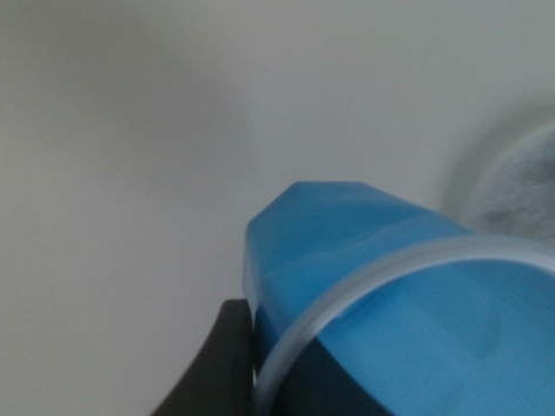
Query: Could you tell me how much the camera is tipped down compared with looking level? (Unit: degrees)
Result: 72 degrees
